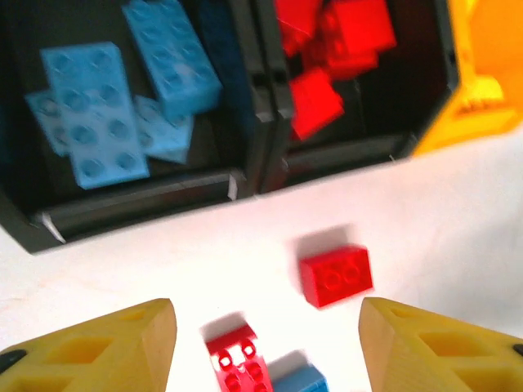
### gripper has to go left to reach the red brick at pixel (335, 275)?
No

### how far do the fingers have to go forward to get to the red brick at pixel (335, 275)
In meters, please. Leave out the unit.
0.110

